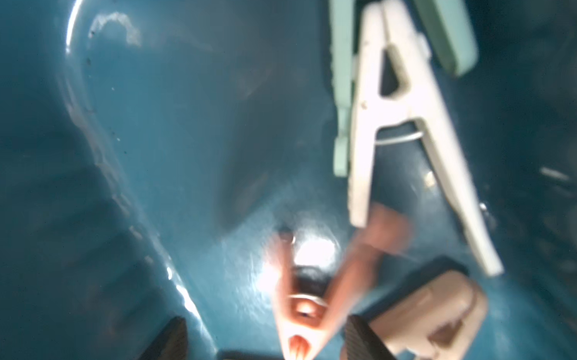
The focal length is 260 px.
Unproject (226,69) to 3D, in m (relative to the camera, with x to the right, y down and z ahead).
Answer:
(-0.022, -0.035, 0.088)

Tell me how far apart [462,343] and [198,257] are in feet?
0.345

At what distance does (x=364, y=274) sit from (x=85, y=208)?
0.382 ft

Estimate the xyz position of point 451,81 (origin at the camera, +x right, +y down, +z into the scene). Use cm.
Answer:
(4.5, -2.6, 7.7)

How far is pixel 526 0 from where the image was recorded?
0.057 metres

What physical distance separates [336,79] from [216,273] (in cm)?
9.5

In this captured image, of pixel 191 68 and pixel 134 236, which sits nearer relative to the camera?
pixel 191 68

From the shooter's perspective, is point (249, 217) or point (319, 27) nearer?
point (319, 27)

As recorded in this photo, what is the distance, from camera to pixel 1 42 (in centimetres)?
8.0

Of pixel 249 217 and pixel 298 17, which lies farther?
pixel 249 217

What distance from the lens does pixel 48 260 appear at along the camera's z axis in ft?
0.286

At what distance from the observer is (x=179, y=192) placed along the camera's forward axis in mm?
109

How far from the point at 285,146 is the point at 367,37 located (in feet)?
0.132

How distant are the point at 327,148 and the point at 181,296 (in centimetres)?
10.2

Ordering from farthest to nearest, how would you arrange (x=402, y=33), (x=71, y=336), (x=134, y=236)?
1. (x=134, y=236)
2. (x=71, y=336)
3. (x=402, y=33)

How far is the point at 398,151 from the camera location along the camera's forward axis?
86 millimetres

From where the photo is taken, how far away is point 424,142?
79 mm

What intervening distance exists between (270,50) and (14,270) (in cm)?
10.8

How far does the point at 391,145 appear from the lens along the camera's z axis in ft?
0.282

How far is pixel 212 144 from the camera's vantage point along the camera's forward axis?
0.099m

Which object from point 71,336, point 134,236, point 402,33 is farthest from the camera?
point 134,236

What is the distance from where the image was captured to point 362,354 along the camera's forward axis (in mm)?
73

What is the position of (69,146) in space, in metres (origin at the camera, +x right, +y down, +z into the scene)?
(-0.090, -0.013, 0.099)
